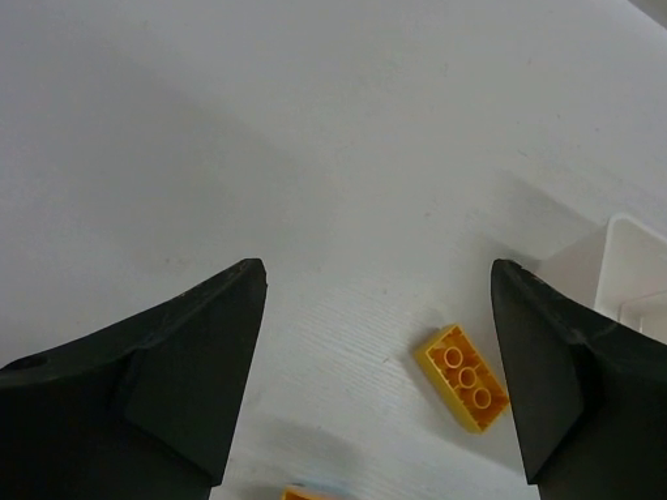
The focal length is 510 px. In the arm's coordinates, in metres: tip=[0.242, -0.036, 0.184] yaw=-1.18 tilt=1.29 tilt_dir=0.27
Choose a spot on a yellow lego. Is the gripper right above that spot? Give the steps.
Yellow lego: at (458, 371)
Going straight down, the gripper lands at: (282, 347)
Error right in the picture ≈ 0.111 m
Error up in the picture ≈ -0.012 m
Picture right, in the arm's axes = (cos(yaw), sin(yaw)) = (cos(-1.18), sin(-1.18)) = (0.381, -0.925)
Picture up, in the arm's axes = (-sin(yaw), cos(yaw)) = (0.925, 0.381)
Move = error right × picture right + error up × picture up = 0.111 × (0.381, -0.925) + (-0.012) × (0.925, 0.381) = (0.031, -0.107) m
Target = tip + move = (0.242, -0.036) + (0.031, -0.107) = (0.273, -0.143) m
Length of the move = √(0.031² + (-0.107)²) = 0.111 m
Lined up (within 0.02 m)? 0.111 ≥ 0.02, so no
